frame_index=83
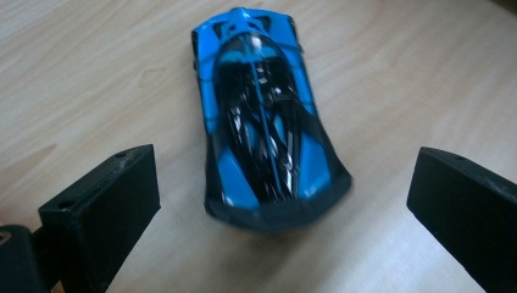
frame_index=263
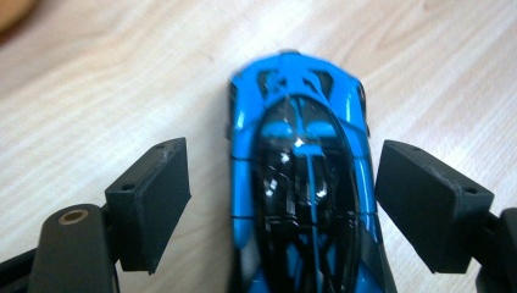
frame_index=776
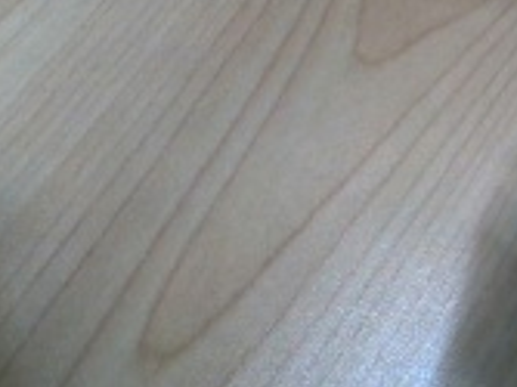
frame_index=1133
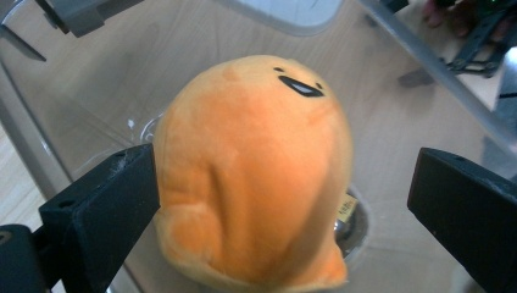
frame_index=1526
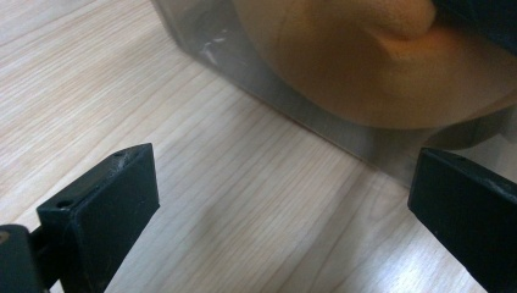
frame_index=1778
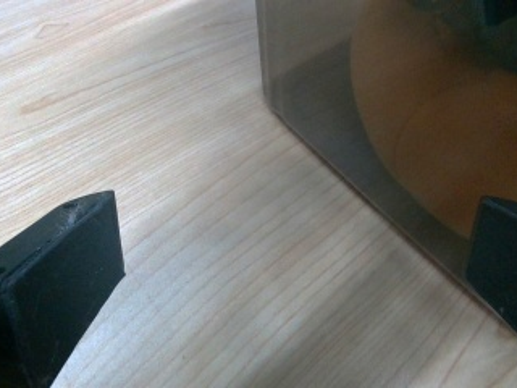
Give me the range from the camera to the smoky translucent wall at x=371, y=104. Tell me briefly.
127mm or so.
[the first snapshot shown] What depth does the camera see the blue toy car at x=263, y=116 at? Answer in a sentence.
It's about 124mm away.
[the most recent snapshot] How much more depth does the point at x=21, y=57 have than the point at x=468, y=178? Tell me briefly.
108mm more distance.
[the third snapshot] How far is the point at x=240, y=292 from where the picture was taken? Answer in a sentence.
That's 98mm.
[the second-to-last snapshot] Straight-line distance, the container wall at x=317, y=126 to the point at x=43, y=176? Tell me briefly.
~138mm
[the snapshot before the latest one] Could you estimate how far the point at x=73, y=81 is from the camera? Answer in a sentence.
The camera is 149mm from the point at x=73, y=81.
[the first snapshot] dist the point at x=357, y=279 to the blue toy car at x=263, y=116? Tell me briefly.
approx 96mm
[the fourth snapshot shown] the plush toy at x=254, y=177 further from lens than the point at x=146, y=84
No
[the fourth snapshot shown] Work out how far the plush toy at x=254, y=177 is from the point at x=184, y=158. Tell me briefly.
Roughly 32mm.
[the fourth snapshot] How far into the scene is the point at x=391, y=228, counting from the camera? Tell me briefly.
228mm or so.
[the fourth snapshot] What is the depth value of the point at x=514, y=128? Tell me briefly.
264mm from the camera.
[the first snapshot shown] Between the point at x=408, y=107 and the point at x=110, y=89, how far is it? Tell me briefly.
Somewhere around 199mm.
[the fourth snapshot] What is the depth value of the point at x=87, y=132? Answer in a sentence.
It's roughly 227mm from the lens.
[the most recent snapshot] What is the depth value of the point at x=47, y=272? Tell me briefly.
Close to 62mm.
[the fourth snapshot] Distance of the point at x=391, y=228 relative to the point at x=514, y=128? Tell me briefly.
Just about 170mm.
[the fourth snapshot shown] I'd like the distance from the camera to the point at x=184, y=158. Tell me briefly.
115mm, roughly.
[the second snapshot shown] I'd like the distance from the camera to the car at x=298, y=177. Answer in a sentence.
I'd say 107mm.
